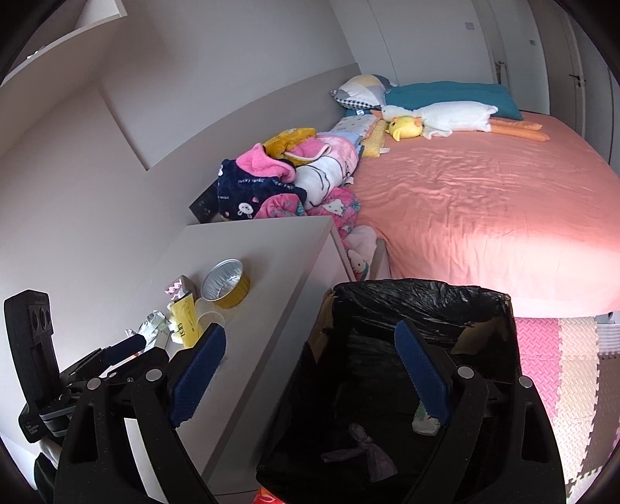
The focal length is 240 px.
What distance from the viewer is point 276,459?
0.822 feet

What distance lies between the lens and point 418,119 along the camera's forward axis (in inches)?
43.37

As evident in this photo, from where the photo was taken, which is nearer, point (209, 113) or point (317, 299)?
point (317, 299)

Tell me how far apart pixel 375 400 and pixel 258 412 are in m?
0.27

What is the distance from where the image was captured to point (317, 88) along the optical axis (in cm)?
128.0

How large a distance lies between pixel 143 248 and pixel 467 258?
0.99m

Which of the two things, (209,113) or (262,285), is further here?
(209,113)

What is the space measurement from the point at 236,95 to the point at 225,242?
692 mm

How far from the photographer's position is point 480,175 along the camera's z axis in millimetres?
755

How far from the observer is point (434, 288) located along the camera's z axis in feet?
1.14

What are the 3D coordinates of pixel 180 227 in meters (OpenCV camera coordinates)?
(-0.402, -0.104, 0.650)

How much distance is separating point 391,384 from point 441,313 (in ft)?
0.64

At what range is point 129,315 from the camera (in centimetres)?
46.2

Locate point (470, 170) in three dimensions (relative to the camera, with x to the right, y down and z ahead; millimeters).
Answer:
(682, -391, 797)

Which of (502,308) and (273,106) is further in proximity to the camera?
(273,106)

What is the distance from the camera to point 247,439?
0.25m

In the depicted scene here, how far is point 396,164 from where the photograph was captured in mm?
998

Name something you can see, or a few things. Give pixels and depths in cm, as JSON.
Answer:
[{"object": "foil cup", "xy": [224, 285], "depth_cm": 39.7}, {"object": "bin", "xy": [422, 306], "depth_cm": 36.4}]
